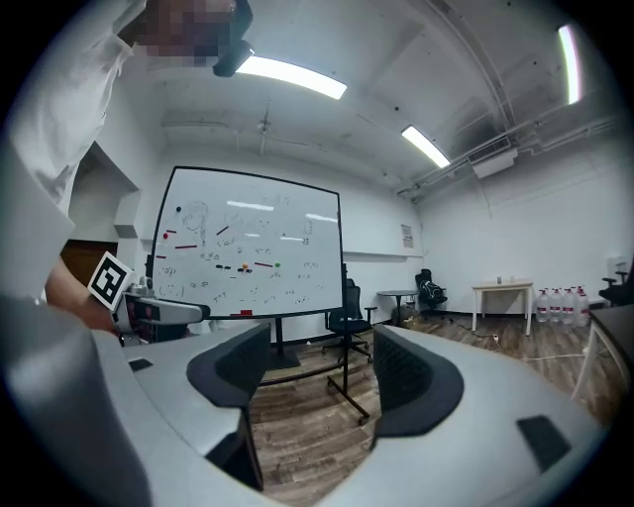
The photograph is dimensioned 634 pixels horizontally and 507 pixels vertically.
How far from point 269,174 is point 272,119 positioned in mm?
878

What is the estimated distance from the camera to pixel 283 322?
2116 millimetres

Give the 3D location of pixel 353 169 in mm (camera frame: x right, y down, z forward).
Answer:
(679, -1691, 2771)

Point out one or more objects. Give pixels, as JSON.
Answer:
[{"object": "black office chair", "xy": [350, 313]}]

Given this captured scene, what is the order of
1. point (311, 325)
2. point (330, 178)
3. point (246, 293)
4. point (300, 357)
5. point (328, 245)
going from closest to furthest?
point (246, 293), point (328, 245), point (300, 357), point (311, 325), point (330, 178)

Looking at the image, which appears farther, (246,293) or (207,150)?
(207,150)

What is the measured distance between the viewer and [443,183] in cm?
306.0

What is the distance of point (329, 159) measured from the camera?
251.4cm

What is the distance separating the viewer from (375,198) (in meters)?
3.129

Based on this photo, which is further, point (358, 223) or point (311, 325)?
point (358, 223)

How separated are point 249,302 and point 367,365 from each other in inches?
62.72

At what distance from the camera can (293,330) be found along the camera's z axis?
215.7 cm

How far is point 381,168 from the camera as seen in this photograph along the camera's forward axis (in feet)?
9.005

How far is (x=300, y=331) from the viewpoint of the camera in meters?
2.199

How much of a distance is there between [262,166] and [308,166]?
2.785 feet

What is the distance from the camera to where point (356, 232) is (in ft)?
9.049

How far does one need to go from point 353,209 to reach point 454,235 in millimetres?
2625

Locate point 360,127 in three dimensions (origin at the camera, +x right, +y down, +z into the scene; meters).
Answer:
(0.668, -2.085, 2.000)
